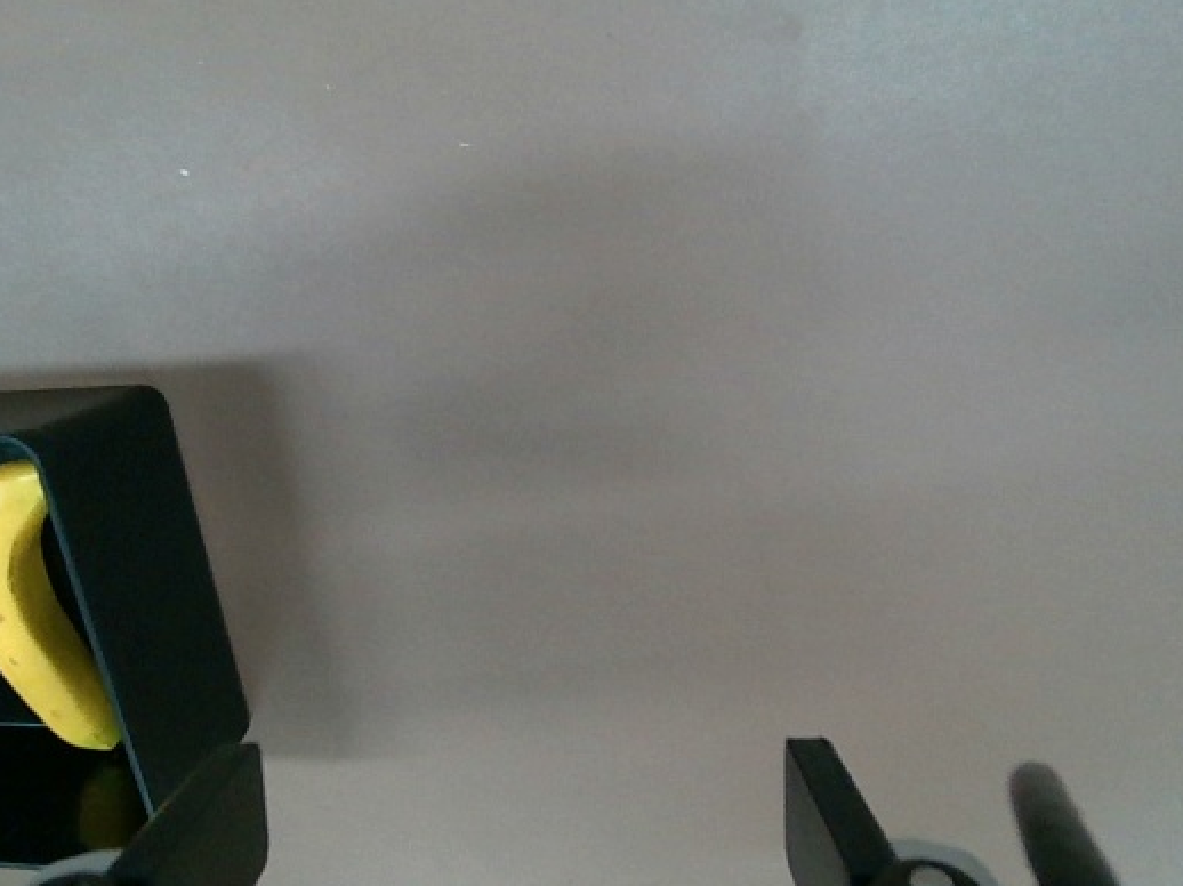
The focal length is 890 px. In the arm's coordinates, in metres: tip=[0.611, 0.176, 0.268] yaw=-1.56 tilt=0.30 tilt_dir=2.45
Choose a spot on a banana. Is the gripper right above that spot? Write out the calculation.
Banana: at (21, 635)
Going straight down, the gripper lands at: (666, 369)
Offset right in the picture ~ -0.326 m
Offset up in the picture ~ -0.137 m
Picture right, in the arm's axes = (cos(yaw), sin(yaw)) = (cos(-1.56), sin(-1.56)) = (0.011, -1.000)
Picture up, in the arm's axes = (-sin(yaw), cos(yaw)) = (1.000, 0.011)
Move = offset right * picture right + offset up * picture up = -0.326 * (0.011, -1.000) + (-0.137) * (1.000, 0.011) = (-0.141, 0.324) m
Target = tip + move = (0.611, 0.176) + (-0.141, 0.324) = (0.470, 0.500) m
Distance to move = sqrt((-0.141)**2 + 0.324**2) = 0.353 m
Lined up (within 0.02 m)? 0.353 >= 0.02, so no
